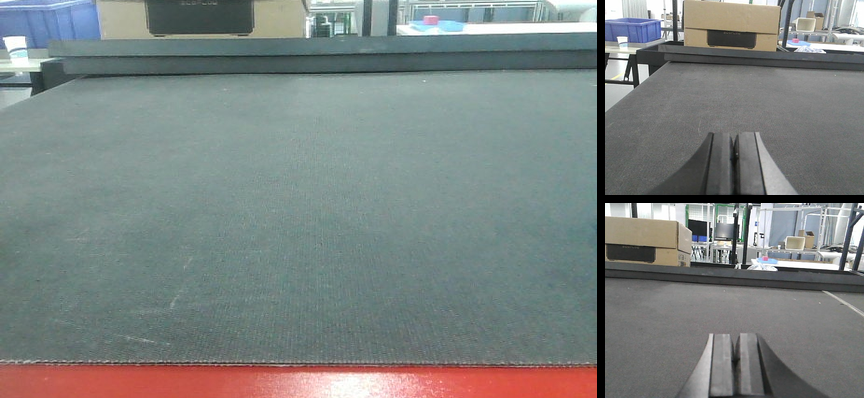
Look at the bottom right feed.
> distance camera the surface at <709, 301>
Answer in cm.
73.3 centimeters.
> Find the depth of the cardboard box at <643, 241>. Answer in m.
0.967 meters.
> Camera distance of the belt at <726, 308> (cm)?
67.6 centimeters.
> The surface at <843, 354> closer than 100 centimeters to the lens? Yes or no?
Yes.
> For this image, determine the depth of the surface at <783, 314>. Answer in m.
0.661 meters.
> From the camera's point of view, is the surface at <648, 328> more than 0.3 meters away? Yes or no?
Yes.
